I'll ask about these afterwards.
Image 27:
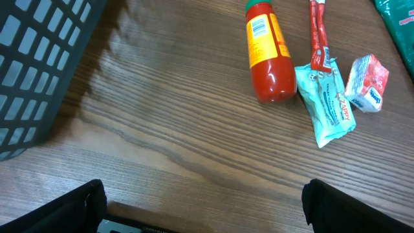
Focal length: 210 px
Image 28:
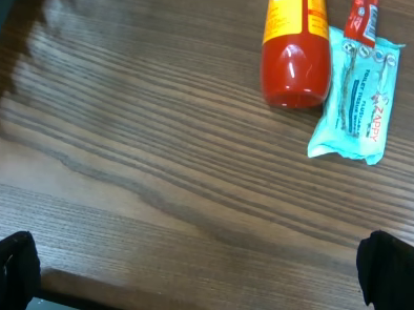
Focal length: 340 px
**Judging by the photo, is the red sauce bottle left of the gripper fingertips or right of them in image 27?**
Right

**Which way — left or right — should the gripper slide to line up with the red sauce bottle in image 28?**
Right

